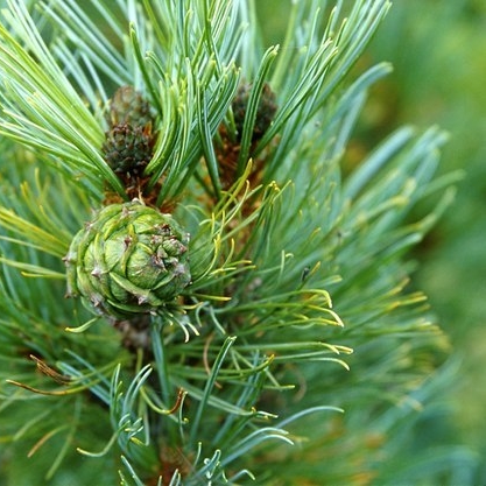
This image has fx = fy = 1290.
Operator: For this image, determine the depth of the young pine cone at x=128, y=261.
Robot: Estimated at 38.1 cm.
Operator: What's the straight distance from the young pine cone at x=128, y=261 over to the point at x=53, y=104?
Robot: Estimated: 5.3 cm.
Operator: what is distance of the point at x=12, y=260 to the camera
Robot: 44.0 cm from the camera.
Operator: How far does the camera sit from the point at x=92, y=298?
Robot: That's 38.8 cm.
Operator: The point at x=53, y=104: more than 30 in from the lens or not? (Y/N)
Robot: N
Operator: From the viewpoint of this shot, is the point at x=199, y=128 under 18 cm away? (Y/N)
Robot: N
